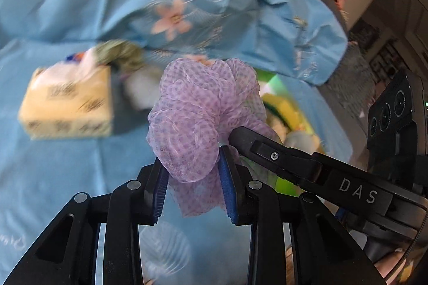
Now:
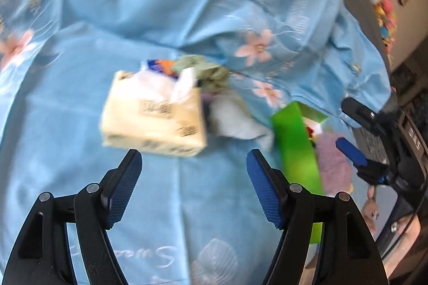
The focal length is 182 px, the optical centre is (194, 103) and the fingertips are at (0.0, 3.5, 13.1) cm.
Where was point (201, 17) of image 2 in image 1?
[109, 4]
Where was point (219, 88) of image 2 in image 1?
[136, 66]
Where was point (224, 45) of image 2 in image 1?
[138, 25]
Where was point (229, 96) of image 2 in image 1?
[145, 70]
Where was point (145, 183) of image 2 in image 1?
[68, 167]
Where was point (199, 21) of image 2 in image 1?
[108, 9]
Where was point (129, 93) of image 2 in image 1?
[41, 84]
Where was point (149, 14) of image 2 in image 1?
[64, 15]
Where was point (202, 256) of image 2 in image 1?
[142, 241]
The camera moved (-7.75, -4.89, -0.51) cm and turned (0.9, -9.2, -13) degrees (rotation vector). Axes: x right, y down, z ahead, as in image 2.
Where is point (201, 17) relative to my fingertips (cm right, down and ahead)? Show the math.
In image 1: (109, 4)
Lens distortion: too large to triangulate
Depth by eye ≈ 29.4 cm
Right of the camera ≈ 1.2 cm
Down from the camera ≈ -15.1 cm
From the fingertips = (right, down, depth) − fingertips = (1.2, -15.1, 29.4) − (0.0, 3.5, 13.1) = (1.2, -18.6, 16.3) cm
Would closing now pinch that exact spot? no
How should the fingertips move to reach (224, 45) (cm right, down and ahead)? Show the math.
In image 1: (138, 25)
Lens distortion: too large to triangulate
Depth by eye ≈ 33.7 cm
Right of the camera ≈ 5.7 cm
Down from the camera ≈ -11.2 cm
From the fingertips = (right, down, depth) − fingertips = (5.7, -11.2, 33.7) − (0.0, 3.5, 13.1) = (5.7, -14.7, 20.6) cm
Would closing now pinch that exact spot? no
